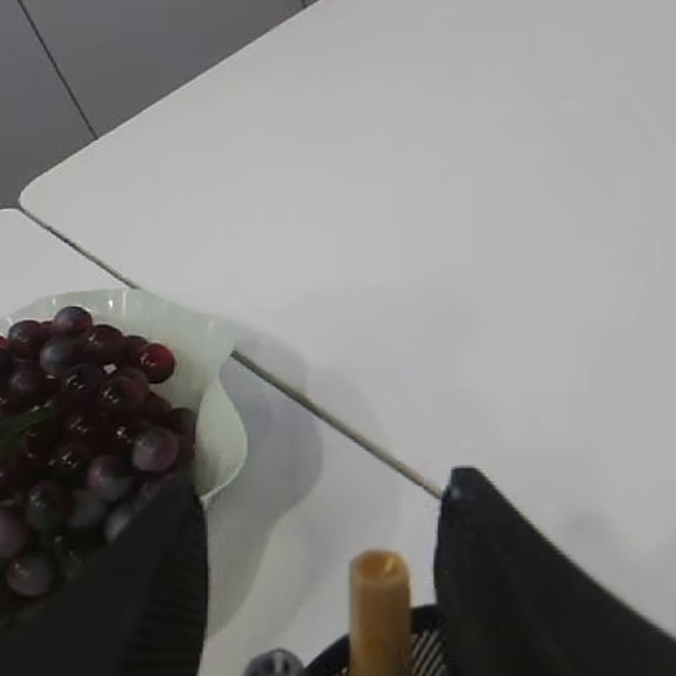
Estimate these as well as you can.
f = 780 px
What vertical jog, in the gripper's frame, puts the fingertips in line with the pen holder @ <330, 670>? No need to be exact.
down 0.07 meters

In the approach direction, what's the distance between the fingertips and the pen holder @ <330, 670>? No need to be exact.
0.03 meters

